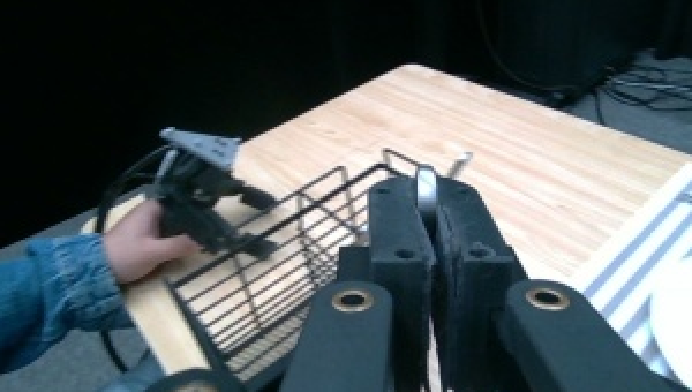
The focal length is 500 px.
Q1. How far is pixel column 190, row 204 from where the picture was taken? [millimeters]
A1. about 510 mm

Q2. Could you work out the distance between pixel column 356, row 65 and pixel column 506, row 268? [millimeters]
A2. about 1802 mm

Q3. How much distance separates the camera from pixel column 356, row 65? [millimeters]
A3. about 1810 mm

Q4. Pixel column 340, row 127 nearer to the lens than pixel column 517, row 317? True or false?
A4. false

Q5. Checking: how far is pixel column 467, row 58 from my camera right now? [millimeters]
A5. about 1946 mm

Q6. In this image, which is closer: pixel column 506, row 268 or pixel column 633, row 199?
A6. pixel column 506, row 268

